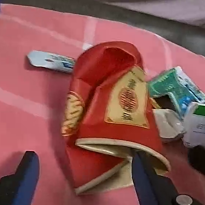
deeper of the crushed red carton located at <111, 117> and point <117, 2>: Point <117, 2>
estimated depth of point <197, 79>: 28.0 centimetres
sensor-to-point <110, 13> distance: 104.0 centimetres
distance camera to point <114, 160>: 12.5 centimetres
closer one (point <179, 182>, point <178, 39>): Point <179, 182>
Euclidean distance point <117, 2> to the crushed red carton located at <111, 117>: 90.6 centimetres
